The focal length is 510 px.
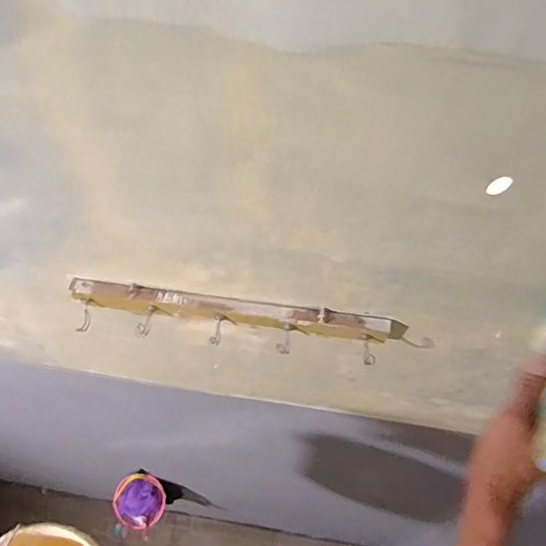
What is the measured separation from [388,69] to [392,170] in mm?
88

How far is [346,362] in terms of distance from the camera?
0.729 meters

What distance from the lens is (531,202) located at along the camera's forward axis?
17.53 inches

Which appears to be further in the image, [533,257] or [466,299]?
[466,299]

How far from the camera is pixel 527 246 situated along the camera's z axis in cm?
49.2

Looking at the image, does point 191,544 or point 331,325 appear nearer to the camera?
point 331,325

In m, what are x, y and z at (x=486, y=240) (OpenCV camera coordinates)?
(0.192, -0.027, 0.490)

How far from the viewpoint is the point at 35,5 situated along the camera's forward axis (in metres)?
0.341

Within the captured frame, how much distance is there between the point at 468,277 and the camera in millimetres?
537

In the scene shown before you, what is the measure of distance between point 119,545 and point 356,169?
1964 millimetres

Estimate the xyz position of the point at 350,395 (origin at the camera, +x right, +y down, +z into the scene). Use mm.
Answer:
(120, 195, 811)

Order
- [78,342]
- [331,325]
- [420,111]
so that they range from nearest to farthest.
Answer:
1. [420,111]
2. [331,325]
3. [78,342]

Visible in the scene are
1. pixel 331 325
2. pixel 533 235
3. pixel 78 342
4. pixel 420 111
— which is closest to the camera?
pixel 420 111

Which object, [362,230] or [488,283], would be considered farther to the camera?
[488,283]

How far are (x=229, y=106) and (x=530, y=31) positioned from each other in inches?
7.68

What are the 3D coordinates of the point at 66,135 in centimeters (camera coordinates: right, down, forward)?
(-17.8, -11.6, 43.7)

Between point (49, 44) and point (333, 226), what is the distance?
27.2 centimetres

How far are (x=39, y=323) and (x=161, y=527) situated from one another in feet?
4.905

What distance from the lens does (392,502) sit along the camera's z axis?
1.202 meters

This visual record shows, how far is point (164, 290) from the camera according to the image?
622 mm

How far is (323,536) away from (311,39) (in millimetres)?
1909

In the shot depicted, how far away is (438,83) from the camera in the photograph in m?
0.364

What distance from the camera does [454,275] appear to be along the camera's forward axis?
53.7 centimetres
